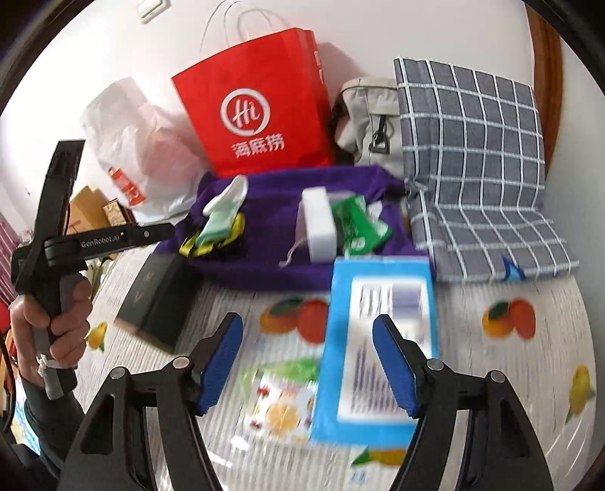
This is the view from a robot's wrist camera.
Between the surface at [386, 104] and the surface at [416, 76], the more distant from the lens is the surface at [386, 104].
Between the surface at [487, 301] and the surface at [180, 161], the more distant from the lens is the surface at [180, 161].
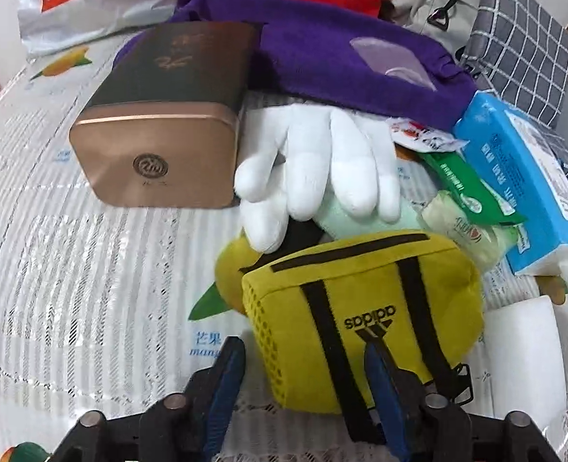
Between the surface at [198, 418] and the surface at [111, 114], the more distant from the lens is the surface at [111, 114].
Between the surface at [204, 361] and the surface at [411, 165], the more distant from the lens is the surface at [411, 165].
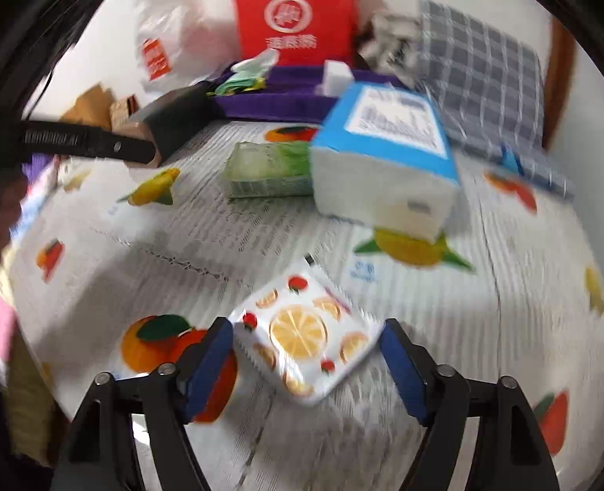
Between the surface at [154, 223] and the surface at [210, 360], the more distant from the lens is the surface at [154, 223].
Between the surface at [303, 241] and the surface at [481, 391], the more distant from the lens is the surface at [303, 241].
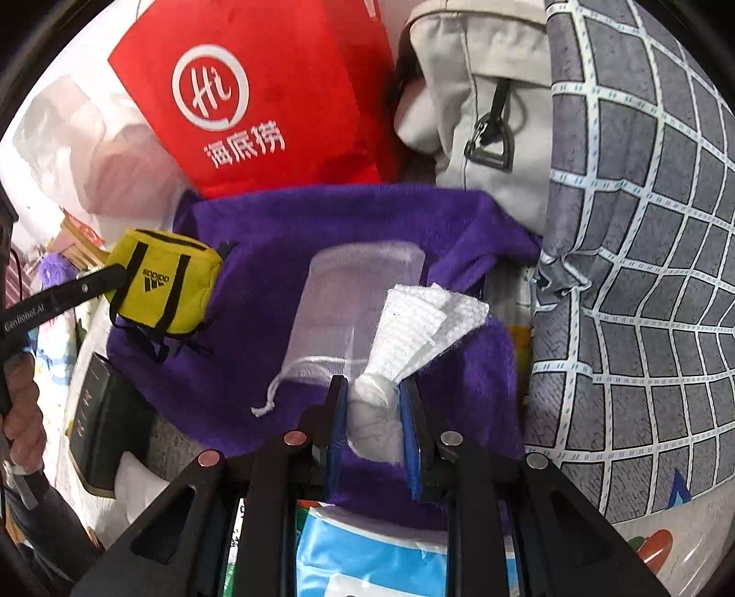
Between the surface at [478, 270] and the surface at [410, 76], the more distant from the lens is the surface at [410, 76].
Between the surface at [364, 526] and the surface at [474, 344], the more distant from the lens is the surface at [474, 344].
